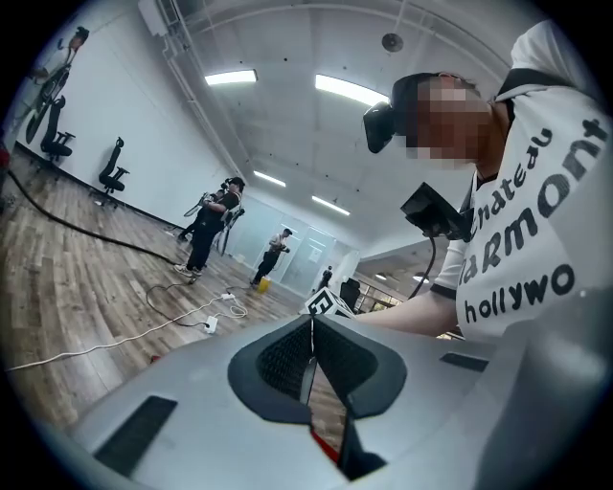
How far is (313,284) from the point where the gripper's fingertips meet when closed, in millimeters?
4874

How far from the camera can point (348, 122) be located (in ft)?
7.79

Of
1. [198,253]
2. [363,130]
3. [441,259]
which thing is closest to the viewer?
[198,253]

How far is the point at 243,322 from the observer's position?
1.45m

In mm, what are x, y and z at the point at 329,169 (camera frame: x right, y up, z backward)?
(576, 2230, -3982)

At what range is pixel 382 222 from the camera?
4.75m

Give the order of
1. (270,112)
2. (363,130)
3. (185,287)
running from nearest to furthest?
(185,287), (363,130), (270,112)

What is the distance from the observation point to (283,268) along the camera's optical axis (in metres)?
4.88

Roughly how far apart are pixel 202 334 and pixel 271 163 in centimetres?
553.1

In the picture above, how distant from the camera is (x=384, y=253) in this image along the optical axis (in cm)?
356.0

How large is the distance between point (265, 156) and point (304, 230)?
120.98 inches

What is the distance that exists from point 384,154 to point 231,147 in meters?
4.30

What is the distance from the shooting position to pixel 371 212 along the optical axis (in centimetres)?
486.2

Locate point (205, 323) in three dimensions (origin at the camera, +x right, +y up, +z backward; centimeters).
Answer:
(-92.2, -69.5, -101.6)

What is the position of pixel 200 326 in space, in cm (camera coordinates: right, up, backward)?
(-95.0, -71.0, -97.8)

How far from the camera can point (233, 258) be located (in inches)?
183.99

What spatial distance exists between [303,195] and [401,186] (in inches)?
139.94

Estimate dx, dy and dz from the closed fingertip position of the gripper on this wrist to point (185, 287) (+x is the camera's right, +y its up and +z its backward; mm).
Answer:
(-1488, -451, -1256)

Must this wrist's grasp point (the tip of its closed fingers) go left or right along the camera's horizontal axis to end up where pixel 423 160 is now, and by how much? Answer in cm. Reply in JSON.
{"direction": "right", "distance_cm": 226.8}

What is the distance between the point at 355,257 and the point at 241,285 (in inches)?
153.57

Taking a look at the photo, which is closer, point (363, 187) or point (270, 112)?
point (270, 112)

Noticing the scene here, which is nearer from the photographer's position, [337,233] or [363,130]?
[363,130]

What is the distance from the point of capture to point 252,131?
12.030ft

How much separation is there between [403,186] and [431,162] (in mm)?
995

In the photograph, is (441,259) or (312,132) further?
(441,259)

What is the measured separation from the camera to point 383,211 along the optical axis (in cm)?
445.7

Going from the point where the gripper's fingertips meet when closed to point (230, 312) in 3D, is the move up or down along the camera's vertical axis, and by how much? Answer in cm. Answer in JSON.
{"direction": "down", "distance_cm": 75.1}
